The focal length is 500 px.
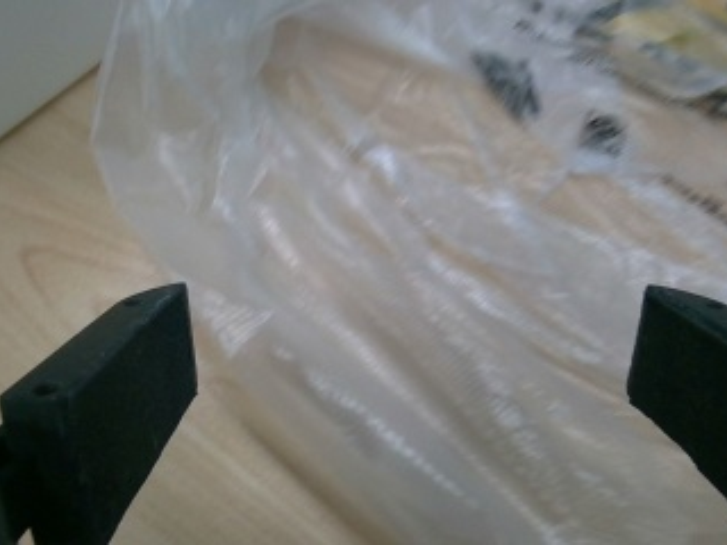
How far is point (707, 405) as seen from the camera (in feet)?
0.25

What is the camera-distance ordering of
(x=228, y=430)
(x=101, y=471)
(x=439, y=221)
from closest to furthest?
1. (x=101, y=471)
2. (x=228, y=430)
3. (x=439, y=221)

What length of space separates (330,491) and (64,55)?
156 mm

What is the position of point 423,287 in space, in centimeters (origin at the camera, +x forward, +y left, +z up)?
(14.8, -1.8, -0.4)

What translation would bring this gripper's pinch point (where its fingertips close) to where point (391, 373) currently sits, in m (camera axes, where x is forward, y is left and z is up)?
(0.023, 0.002, -0.021)

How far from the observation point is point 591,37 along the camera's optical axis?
0.20 m

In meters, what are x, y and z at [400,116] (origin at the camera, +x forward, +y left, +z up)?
(0.177, -0.014, 0.056)

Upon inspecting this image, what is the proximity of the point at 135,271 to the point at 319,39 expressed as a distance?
0.11 metres

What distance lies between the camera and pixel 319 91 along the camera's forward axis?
7.00 inches

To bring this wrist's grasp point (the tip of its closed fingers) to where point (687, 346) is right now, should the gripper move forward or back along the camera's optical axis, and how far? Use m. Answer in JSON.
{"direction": "back", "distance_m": 0.033}

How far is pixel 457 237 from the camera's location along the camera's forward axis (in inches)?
6.19

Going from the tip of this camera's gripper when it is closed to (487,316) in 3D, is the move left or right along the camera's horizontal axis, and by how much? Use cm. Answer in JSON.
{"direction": "right", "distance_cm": 2.7}

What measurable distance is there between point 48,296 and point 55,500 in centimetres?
9.5

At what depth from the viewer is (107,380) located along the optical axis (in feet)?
0.22

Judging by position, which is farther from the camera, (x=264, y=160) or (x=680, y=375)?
(x=264, y=160)

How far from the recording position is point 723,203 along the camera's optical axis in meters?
0.17

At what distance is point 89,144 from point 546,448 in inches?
6.56

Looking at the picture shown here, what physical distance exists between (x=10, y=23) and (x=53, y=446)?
0.440 feet

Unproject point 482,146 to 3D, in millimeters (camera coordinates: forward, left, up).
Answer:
(175, -43, 45)

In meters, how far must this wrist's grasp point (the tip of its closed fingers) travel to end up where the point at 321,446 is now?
0.04

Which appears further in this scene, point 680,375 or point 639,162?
point 639,162

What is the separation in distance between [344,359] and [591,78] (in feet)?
0.50

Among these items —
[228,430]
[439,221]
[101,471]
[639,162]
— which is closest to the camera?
[101,471]

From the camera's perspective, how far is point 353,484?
12.2cm

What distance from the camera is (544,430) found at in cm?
13.3

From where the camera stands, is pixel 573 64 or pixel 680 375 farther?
pixel 573 64

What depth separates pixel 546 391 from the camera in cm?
13.8
